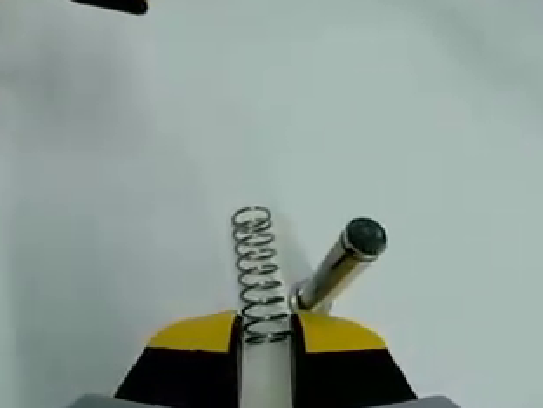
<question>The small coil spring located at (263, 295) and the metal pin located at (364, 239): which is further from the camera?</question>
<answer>small coil spring</answer>
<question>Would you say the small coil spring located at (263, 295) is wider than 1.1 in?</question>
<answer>No.</answer>
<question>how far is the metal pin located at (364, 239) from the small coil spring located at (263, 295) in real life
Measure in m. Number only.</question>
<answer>0.06</answer>
